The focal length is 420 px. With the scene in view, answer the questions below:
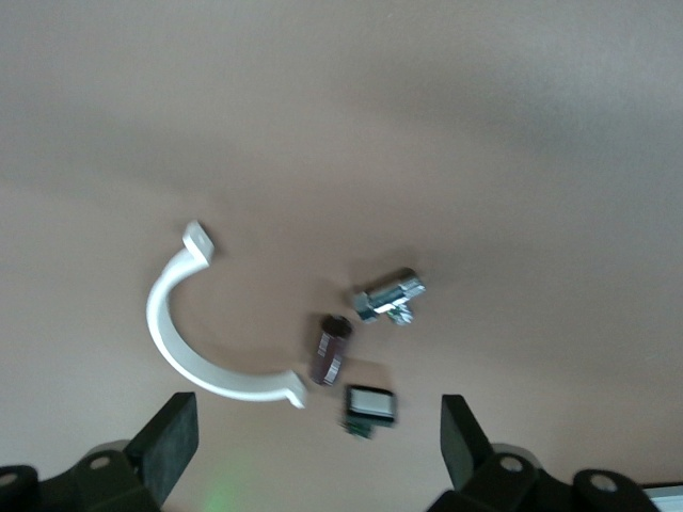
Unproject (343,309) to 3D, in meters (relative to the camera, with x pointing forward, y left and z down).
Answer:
(0.369, 0.002, 0.044)

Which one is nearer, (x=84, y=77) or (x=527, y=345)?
(x=84, y=77)

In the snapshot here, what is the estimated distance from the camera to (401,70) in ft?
0.890

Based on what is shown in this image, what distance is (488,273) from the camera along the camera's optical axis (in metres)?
0.349

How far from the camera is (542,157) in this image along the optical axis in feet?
0.983

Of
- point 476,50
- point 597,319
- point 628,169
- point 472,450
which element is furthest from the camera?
point 597,319

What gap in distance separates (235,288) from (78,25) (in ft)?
0.696

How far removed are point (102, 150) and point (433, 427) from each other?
40.6 centimetres

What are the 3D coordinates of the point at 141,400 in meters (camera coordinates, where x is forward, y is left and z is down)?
(0.430, 0.213, 0.147)

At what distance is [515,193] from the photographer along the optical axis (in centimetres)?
31.4

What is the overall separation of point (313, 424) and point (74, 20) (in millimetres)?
402

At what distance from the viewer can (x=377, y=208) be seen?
0.320 meters

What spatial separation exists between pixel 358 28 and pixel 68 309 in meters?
0.340

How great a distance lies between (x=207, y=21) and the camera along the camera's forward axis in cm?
25.7

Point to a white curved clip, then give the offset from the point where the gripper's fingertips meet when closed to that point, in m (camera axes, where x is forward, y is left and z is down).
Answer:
(180, 341), offset (0.220, 0.142, 0.013)

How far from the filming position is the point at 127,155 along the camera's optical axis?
0.300 metres

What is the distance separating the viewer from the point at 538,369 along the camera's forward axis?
40.5cm
